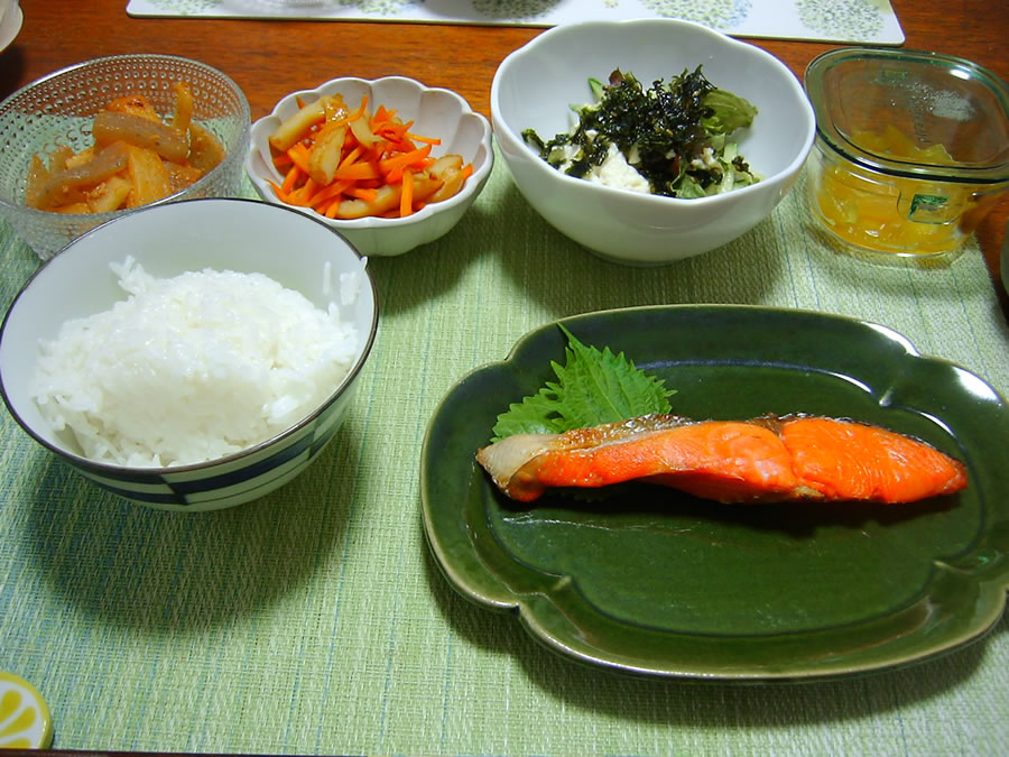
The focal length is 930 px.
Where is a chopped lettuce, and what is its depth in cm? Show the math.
Location: (657, 134)
Edge pixels: (527, 129), (749, 125)
Apparent span = √((749 − 527)² + (129 − 125)²) = 222 px
Actual span ≈ 9.1 cm
Depth = focal length × actual span / apparent span = 930 × 9.1 / 222 = 38.1 cm
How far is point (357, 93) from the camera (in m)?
0.42
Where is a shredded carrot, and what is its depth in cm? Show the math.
Location: (362, 163)
Edge pixels: (275, 165), (470, 165)
Apparent span = 470 − 275 = 195 px
Actual span ≈ 8.0 cm
Depth = focal length × actual span / apparent span = 930 × 8.0 / 195 = 38.2 cm
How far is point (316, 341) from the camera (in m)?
0.31
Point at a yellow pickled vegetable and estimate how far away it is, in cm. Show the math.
Location: (896, 201)
Edge pixels: (815, 183), (979, 217)
Apparent span = √((979 − 815)² + (217 − 183)²) = 167 px
Actual span ≈ 6.9 cm
Depth = focal length × actual span / apparent span = 930 × 6.9 / 167 = 38.4 cm
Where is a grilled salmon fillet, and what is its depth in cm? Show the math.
Location: (729, 459)
Edge pixels: (477, 455), (964, 469)
Apparent span = √((964 − 477)² + (469 − 455)²) = 487 px
Actual span ≈ 16.0 cm
Depth = focal length × actual span / apparent span = 930 × 16.0 / 487 = 30.6 cm
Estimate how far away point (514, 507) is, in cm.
31.1
